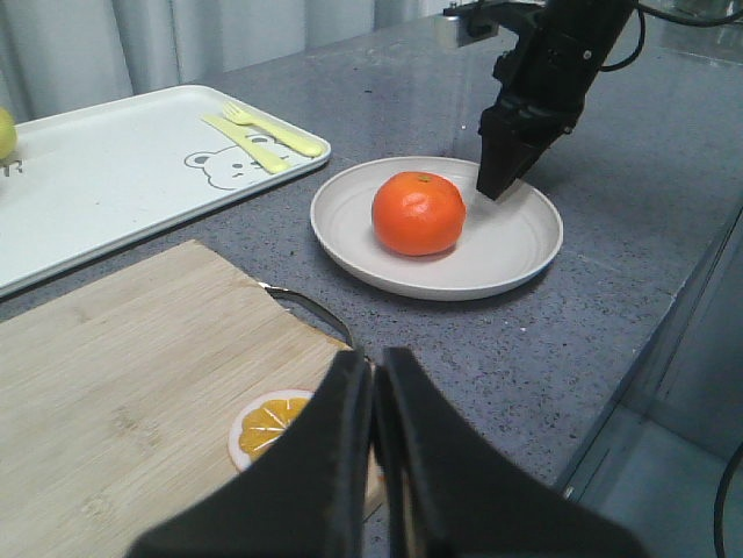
direction to move the plate near (509, 241) to reach the tray near (99, 177), left or right: left
In this photo, the way the wooden cutting board near (130, 374) must go, left or right, to reach the plate near (509, 241) is right.
To reach the glossy orange near (419, 212), the wooden cutting board near (130, 374) would have to move horizontally in the image, toward the right.
toward the wooden cutting board near (130, 374), the camera-relative depth direction for the plate near (509, 241): closer
The vertical direction in the picture that takes the wooden cutting board near (130, 374) to the tray near (99, 177) is up.
